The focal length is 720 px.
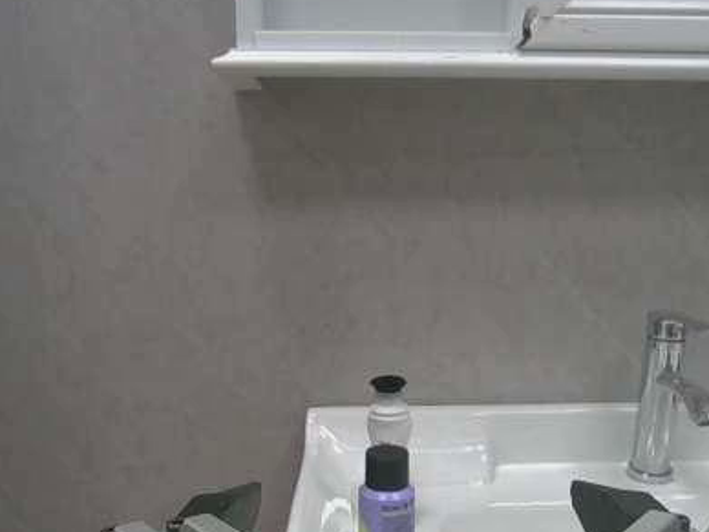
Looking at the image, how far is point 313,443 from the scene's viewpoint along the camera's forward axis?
80.0 centimetres

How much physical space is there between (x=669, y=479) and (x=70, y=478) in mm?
711

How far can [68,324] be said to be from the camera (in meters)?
0.85

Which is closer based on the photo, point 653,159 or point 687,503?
point 687,503

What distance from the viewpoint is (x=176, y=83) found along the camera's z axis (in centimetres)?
82.9

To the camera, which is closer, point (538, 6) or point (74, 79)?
point (538, 6)

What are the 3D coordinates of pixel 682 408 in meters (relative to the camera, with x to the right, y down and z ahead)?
(0.395, 0.171, 0.836)

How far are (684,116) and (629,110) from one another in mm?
65

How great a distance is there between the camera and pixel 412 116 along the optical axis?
0.83 metres

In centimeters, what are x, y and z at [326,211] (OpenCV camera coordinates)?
(-3.1, -6.1, 83.8)

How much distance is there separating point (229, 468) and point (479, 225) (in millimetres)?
420

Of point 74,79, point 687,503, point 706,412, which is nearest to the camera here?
point 706,412

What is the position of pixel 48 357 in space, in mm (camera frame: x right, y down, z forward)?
(-362, 109, 855)

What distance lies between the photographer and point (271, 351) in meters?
0.85

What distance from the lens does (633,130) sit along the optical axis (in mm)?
828

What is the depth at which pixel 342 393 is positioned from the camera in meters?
0.86

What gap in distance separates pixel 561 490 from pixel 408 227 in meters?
0.34

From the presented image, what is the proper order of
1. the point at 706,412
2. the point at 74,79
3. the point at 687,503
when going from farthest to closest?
the point at 74,79, the point at 687,503, the point at 706,412

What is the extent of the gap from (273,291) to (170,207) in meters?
0.15

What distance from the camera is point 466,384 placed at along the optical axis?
0.85m

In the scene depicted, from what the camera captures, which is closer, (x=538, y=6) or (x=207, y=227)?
(x=538, y=6)

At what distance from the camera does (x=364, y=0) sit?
81.3cm

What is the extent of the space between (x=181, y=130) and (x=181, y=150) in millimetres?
22
